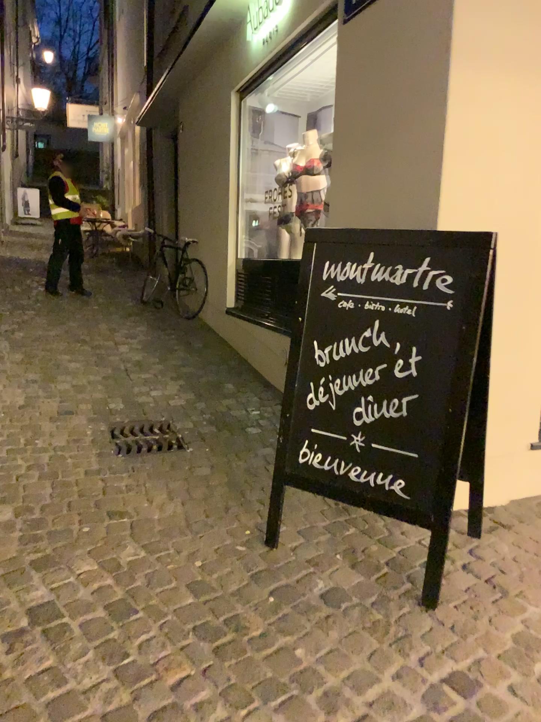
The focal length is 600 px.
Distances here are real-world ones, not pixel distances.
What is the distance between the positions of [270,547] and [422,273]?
1175 millimetres

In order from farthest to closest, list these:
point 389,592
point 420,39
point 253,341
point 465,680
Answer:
point 253,341, point 420,39, point 389,592, point 465,680

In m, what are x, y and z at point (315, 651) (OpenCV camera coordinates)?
(0.14, 0.88, 1.77)

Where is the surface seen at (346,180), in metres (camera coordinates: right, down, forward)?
(0.40, -0.90, 3.11)

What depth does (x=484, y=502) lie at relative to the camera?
2758mm

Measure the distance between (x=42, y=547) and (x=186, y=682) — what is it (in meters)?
0.86

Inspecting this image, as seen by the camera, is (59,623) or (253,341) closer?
(59,623)

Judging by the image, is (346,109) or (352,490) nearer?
(352,490)

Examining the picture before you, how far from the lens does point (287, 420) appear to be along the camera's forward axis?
2264 millimetres

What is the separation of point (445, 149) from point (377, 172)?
0.51 meters

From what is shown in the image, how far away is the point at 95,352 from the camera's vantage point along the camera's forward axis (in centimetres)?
488

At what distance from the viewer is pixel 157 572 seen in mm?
2109

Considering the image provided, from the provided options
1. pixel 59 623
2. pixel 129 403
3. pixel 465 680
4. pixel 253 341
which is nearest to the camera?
pixel 465 680

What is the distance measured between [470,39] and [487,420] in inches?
63.1

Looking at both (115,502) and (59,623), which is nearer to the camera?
(59,623)

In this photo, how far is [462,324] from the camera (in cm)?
195

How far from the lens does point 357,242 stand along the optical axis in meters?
2.18

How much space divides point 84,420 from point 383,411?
6.73 feet

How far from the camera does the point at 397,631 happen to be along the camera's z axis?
1.86 meters

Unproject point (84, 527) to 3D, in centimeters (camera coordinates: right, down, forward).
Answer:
(-73, 69, 237)

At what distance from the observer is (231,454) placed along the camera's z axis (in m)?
3.15

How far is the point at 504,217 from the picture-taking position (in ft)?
8.38

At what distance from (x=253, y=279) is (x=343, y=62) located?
2042mm
